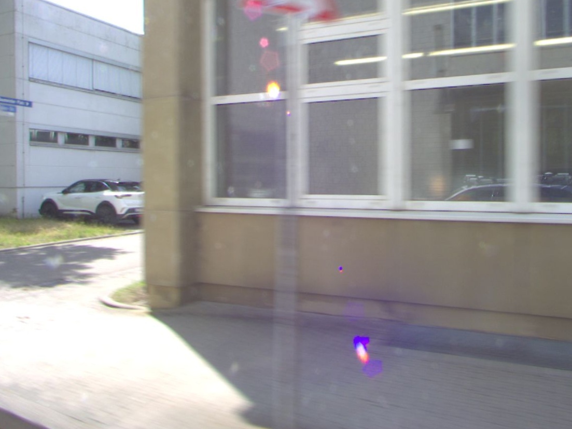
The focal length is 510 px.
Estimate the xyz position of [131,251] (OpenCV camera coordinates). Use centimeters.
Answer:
(-331, 76, 1117)

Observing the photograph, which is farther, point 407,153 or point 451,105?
point 451,105

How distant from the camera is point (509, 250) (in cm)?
448

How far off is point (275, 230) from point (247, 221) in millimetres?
356

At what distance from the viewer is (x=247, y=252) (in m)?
5.75

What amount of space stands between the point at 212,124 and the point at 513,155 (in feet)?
11.1

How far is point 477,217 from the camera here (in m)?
4.60

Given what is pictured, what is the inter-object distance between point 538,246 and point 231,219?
10.5ft

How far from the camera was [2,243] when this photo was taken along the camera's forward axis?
12324mm

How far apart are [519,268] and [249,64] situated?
4551mm

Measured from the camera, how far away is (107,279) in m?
8.09

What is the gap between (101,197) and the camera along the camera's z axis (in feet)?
55.4

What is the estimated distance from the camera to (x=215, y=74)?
6.04 meters

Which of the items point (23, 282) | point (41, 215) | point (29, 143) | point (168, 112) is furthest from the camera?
point (29, 143)

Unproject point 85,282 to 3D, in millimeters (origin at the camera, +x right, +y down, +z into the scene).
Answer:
(-3032, 988, 7951)

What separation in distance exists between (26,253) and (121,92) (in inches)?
516

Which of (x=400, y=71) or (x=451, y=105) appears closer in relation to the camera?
(x=400, y=71)

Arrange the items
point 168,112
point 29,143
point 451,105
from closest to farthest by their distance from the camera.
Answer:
point 168,112
point 451,105
point 29,143

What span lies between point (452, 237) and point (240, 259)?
2.36 meters

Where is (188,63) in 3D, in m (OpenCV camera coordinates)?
(-1.10, -1.64, 5.73)

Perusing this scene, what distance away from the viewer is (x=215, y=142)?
6103 mm

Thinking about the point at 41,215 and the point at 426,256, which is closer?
the point at 426,256

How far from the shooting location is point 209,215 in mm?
5957
